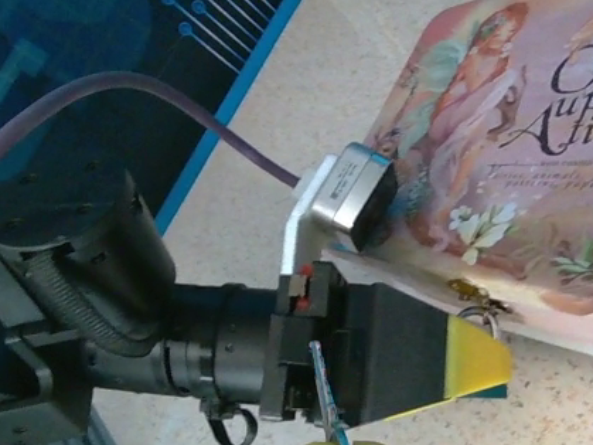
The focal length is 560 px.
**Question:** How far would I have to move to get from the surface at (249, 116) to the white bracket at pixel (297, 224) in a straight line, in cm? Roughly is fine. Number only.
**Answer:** 49

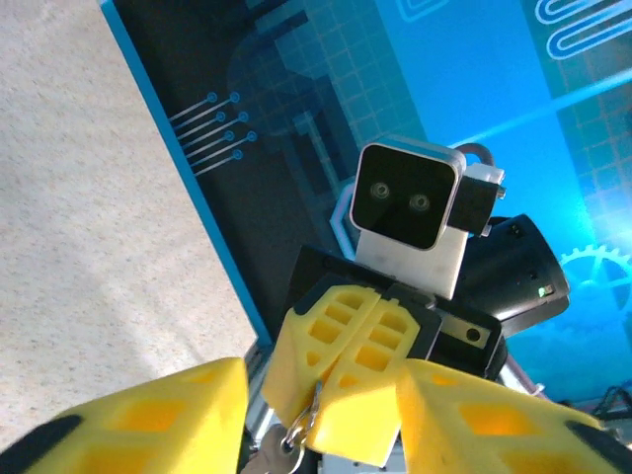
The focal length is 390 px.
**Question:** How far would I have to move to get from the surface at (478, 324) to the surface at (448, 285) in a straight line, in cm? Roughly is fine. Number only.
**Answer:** 2

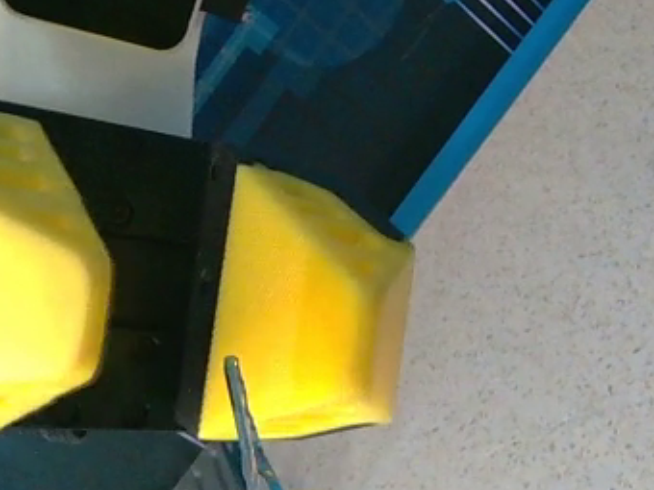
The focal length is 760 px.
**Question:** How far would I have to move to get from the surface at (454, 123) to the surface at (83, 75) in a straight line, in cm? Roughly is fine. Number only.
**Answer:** 69

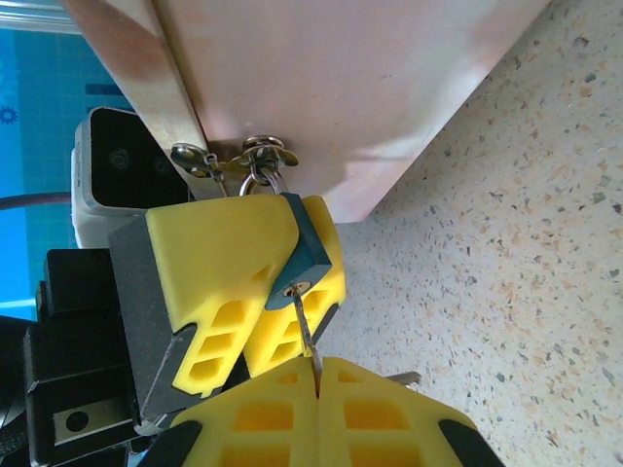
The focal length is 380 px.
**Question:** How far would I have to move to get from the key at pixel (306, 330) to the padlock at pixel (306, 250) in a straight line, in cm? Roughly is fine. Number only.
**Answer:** 2

